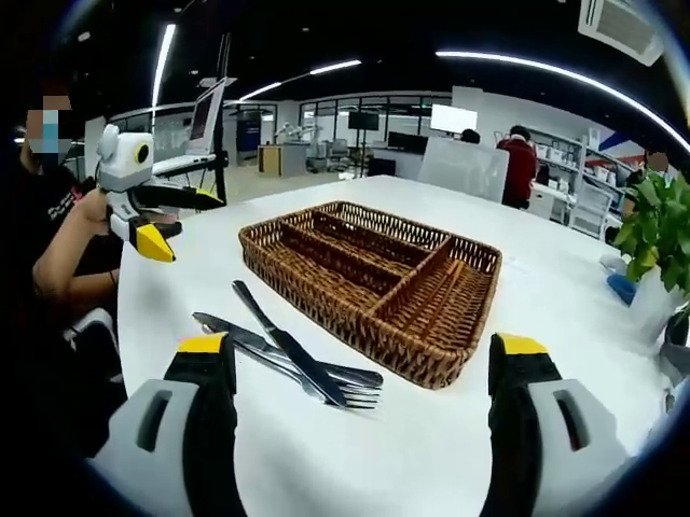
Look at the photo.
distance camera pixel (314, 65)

Around 137.7 in

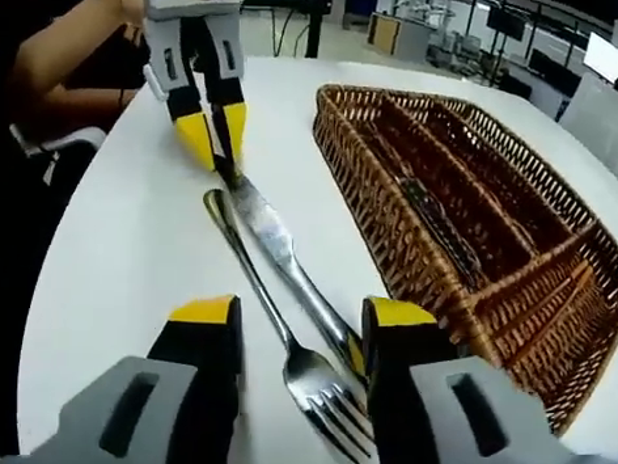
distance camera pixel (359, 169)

Around 7.7 in

